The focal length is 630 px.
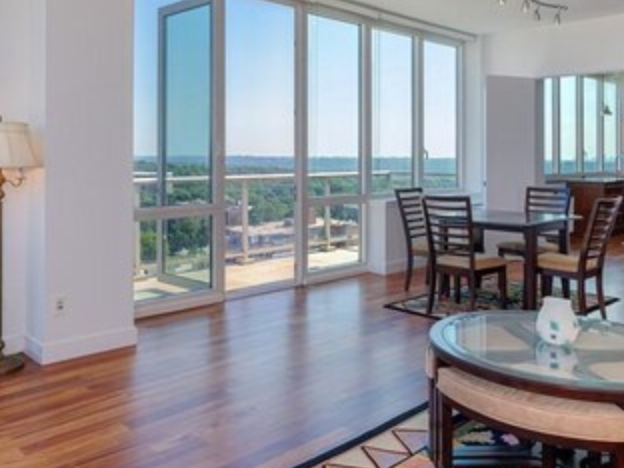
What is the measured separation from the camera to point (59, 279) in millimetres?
3688

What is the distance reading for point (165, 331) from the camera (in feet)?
14.5

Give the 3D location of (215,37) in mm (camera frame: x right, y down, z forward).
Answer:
(-805, -1628, 5126)

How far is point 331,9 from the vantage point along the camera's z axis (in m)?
6.15

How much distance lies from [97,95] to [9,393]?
5.86 feet

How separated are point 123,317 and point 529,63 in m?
5.79

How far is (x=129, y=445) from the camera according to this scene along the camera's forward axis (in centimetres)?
263

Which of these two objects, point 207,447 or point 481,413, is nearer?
point 481,413

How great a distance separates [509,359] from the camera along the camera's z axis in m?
2.31

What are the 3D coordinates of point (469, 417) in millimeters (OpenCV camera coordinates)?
(546, 639, 2257)

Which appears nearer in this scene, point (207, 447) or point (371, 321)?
point (207, 447)

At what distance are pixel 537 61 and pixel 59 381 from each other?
6402 millimetres

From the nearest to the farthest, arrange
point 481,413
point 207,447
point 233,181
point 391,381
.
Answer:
point 481,413, point 207,447, point 391,381, point 233,181

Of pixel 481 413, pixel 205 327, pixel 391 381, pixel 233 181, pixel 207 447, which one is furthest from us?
pixel 233 181

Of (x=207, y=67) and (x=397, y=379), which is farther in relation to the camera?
(x=207, y=67)

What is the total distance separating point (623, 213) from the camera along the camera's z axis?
1026cm

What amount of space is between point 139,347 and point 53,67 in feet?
5.91

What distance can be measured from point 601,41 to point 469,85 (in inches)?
62.8

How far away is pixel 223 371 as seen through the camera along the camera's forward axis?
3.59 metres

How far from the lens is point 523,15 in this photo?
6.76 metres

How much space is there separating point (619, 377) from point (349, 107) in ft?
15.6

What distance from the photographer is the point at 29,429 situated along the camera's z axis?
2.77 metres

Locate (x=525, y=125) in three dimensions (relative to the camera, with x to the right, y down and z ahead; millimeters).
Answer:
(2554, -1320, 7707)
